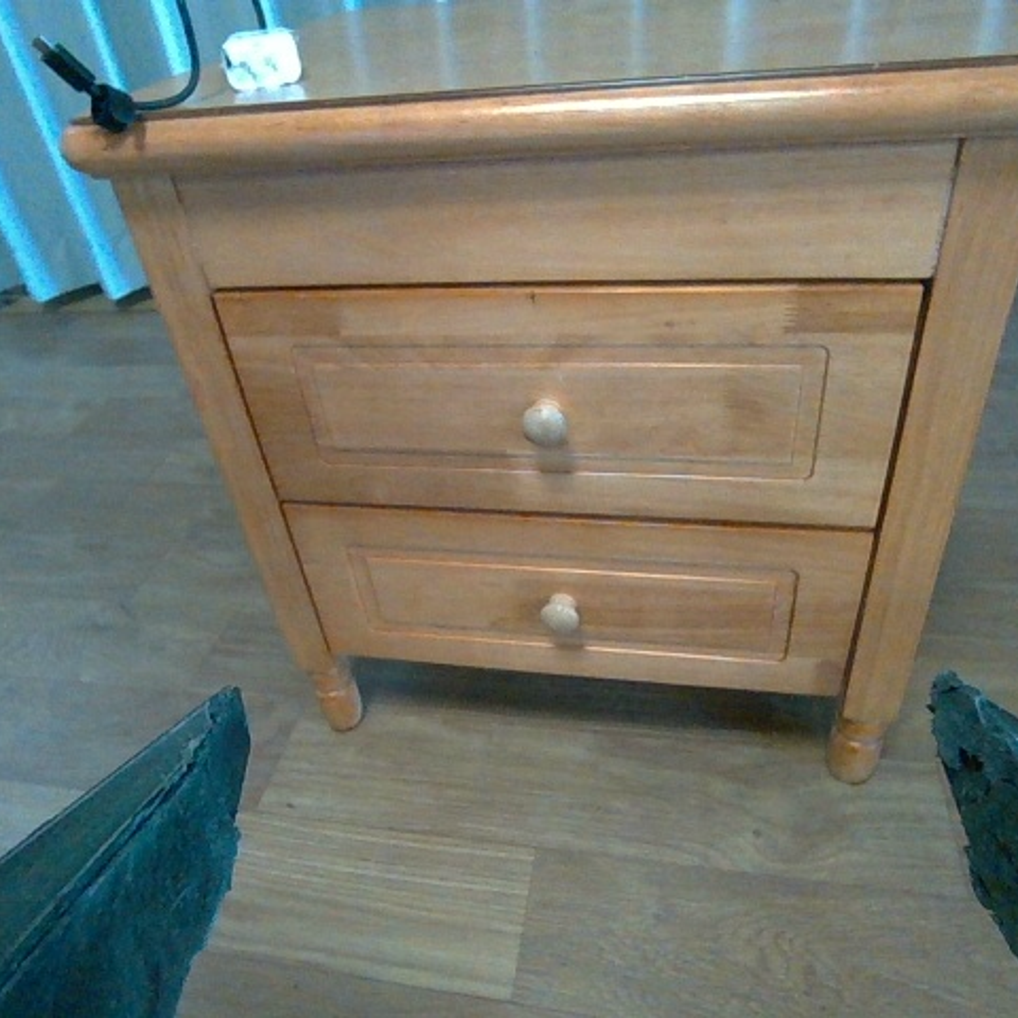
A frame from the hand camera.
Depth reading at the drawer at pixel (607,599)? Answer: Approximately 564 mm.
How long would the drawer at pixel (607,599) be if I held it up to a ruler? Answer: Approximately 374 mm.
